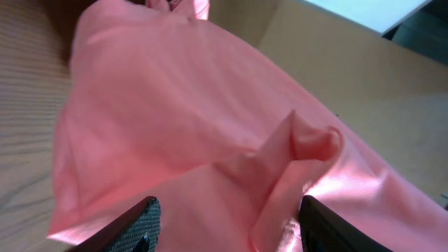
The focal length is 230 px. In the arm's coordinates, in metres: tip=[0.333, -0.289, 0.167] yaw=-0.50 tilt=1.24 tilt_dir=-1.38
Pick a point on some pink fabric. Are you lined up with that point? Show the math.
Pink fabric: pixel (192, 128)
Going straight down, the gripper lands at: (223, 206)
Gap right in the picture: about 0.029 m, after correcting for the viewing angle (in raw pixels, the point is left of the landing spot)
Gap up in the picture: about -0.032 m, after correcting for the viewing angle (in raw pixels, the point is above the landing spot)
Picture right, in the arm's axes = (cos(yaw), sin(yaw)) = (cos(-0.50), sin(-0.50)) = (0.878, -0.479)
Picture up, in the arm's axes = (-sin(yaw), cos(yaw)) = (0.479, 0.878)
Move = gap right * picture right + gap up * picture up = 0.029 * (0.878, -0.479) + (-0.032) * (0.479, 0.878) = (0.010, -0.042) m
New position = tip + move = (0.333, -0.289) + (0.010, -0.042) = (0.343, -0.331) m
Distance to move = sqrt(0.010^2 + (-0.042)^2) = 0.043 m
Lined up (within 0.02 m)? 0.043 >= 0.02, so no
